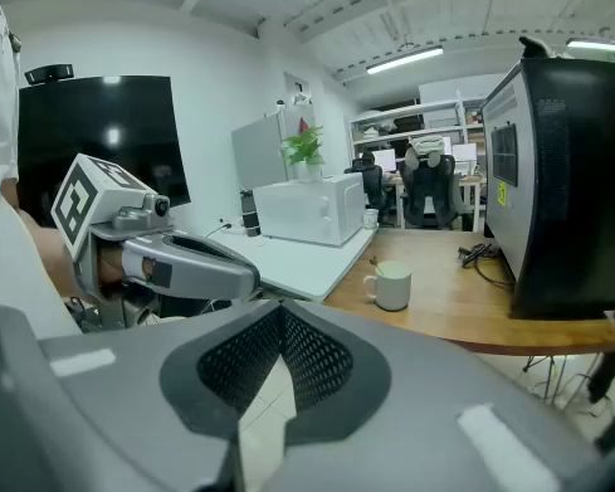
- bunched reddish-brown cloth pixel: Not in frame.
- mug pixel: 391,286
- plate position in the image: Plate not found.
